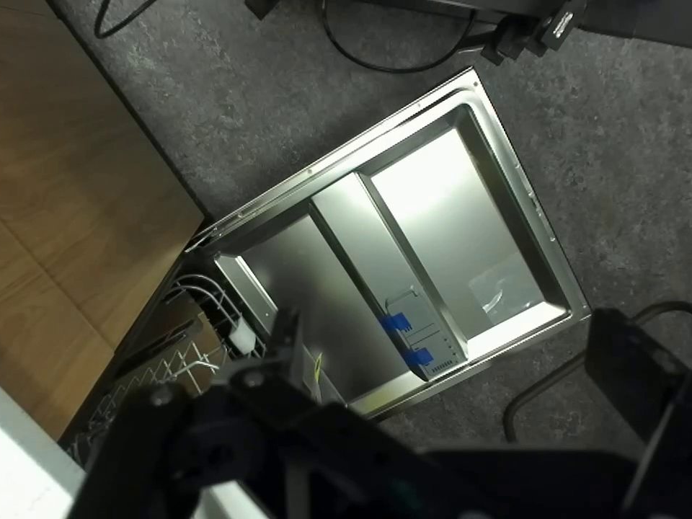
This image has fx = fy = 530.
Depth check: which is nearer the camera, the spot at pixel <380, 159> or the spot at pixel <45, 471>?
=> the spot at pixel <45, 471>
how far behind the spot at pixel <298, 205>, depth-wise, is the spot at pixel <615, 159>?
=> 208 mm
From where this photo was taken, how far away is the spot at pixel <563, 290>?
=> 1078 mm
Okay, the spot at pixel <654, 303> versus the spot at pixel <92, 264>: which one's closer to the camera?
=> the spot at pixel <92, 264>
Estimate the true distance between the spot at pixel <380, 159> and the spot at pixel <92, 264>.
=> 558 mm
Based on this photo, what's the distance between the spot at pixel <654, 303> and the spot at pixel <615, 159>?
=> 403 mm
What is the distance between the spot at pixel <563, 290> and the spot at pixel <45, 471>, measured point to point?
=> 956 mm
